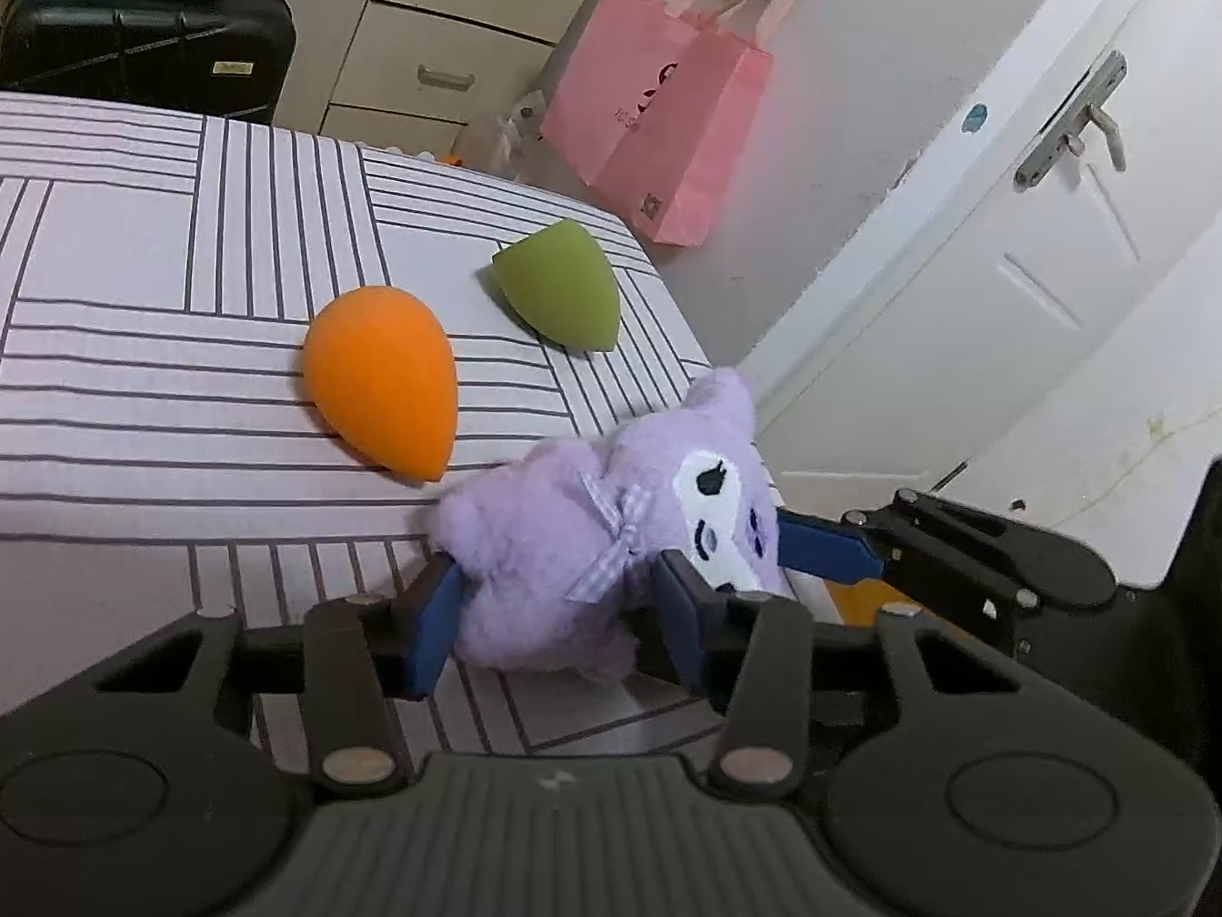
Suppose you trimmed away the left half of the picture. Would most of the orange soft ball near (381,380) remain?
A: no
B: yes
A
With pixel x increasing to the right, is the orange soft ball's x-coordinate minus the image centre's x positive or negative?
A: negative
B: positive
A
